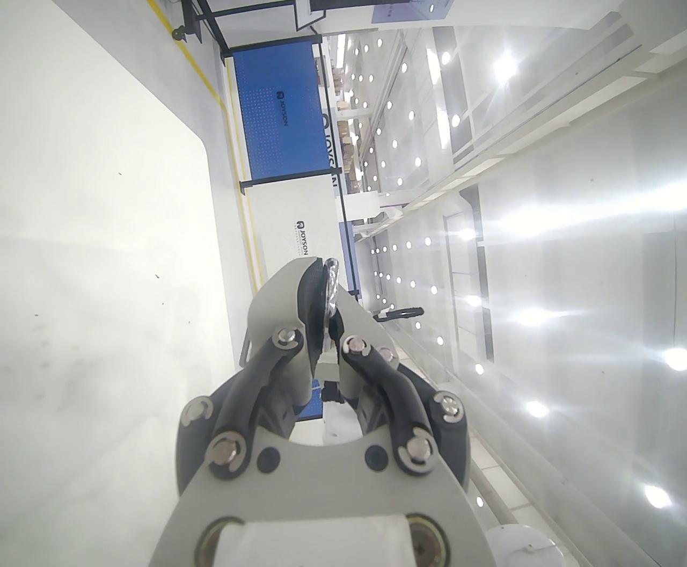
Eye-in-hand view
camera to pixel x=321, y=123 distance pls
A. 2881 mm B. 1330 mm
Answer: A
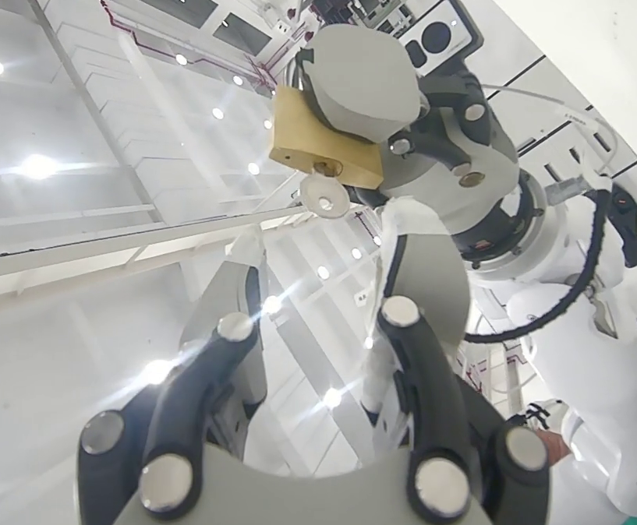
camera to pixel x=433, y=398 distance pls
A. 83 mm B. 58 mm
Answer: A
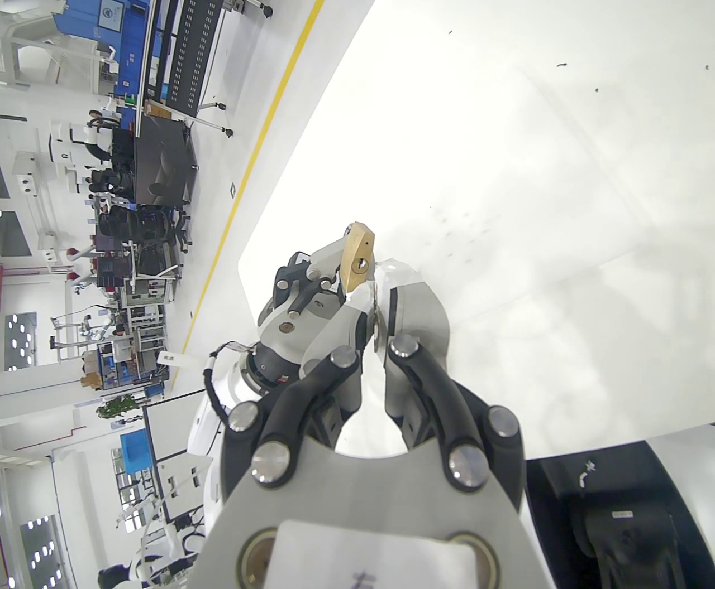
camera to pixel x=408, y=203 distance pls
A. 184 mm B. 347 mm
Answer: B
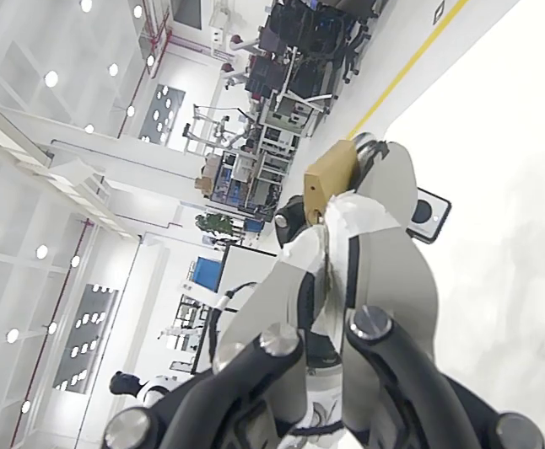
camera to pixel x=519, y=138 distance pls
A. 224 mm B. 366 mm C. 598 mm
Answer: B
